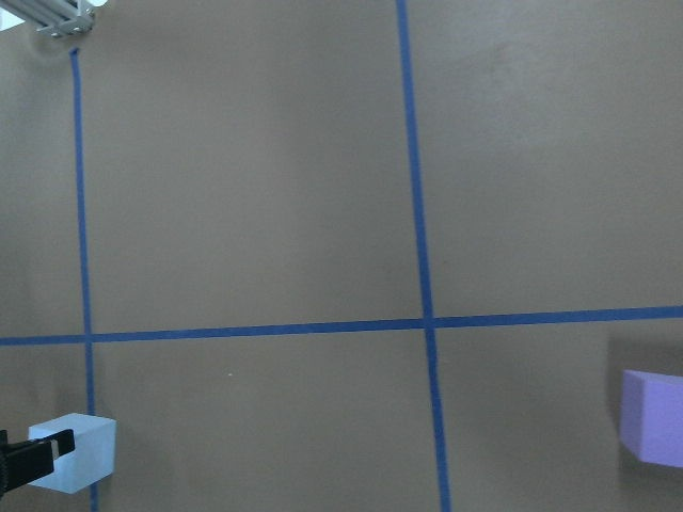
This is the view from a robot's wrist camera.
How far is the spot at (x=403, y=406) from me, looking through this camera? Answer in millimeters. 474 millimeters.
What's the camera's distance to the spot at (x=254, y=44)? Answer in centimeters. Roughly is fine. 54 centimeters.
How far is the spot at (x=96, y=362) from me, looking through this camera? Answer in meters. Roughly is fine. 0.57 meters.
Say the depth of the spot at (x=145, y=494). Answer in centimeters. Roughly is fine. 54 centimeters.
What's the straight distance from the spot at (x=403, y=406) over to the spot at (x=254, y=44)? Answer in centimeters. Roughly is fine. 41 centimeters.
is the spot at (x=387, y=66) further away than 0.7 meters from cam Nope.
